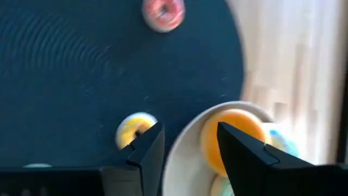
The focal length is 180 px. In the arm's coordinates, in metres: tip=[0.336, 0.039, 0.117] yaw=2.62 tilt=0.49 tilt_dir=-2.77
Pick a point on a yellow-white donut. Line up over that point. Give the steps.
Yellow-white donut: pixel (131, 129)
Where the gripper would land: (155, 115)
Gap right in the image ≈ -0.030 m
Gap up in the image ≈ -0.015 m
Image right, in the arm's axes = (cos(yaw), sin(yaw)) = (cos(2.62), sin(2.62)) = (-0.867, 0.498)
Image up, in the arm's axes = (-sin(yaw), cos(yaw)) = (-0.498, -0.867)
Move = gap right · image right + gap up · image up = -0.030 · (-0.867, 0.498) + (-0.015) · (-0.498, -0.867) = (0.033, -0.002) m
Goal = tip + move = (0.336, 0.039) + (0.033, -0.002) = (0.369, 0.037) m
Length of the move = √(0.033² + (-0.002)²) = 0.033 m
Lined up before the move (within 0.02 m)? 0.033 ≥ 0.02, so no
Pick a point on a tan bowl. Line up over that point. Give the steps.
Tan bowl: pixel (182, 149)
Where the gripper would land: (155, 115)
Gap right in the image ≈ 0.031 m
Gap up in the image ≈ -0.042 m
Image right, in the arm's axes = (cos(yaw), sin(yaw)) = (cos(2.62), sin(2.62)) = (-0.867, 0.498)
Image up, in the arm's axes = (-sin(yaw), cos(yaw)) = (-0.498, -0.867)
Move = gap right · image right + gap up · image up = 0.031 · (-0.867, 0.498) + (-0.042) · (-0.498, -0.867) = (-0.006, 0.052) m
Goal = tip + move = (0.336, 0.039) + (-0.006, 0.052) = (0.330, 0.091) m
Length of the move = √((-0.006)² + 0.052²) = 0.052 m
Lined up before the move (within 0.02 m)? 0.052 ≥ 0.02, so no
